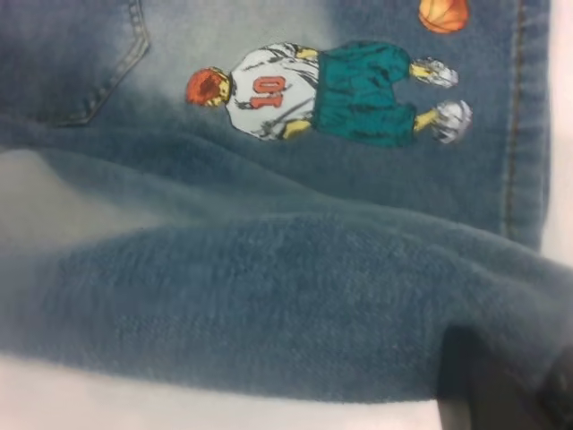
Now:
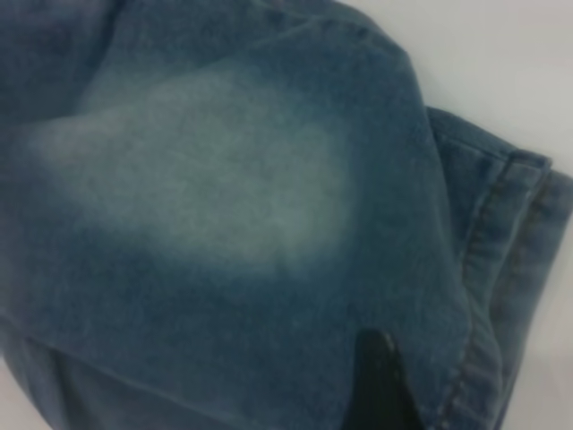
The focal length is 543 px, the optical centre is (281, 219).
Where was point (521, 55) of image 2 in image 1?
out of view
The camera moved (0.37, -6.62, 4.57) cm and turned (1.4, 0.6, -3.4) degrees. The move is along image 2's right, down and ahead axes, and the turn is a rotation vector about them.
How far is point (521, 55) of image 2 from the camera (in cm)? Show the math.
In image 1: out of view, so can't triangulate
Depth by eye ≈ 31.6 cm
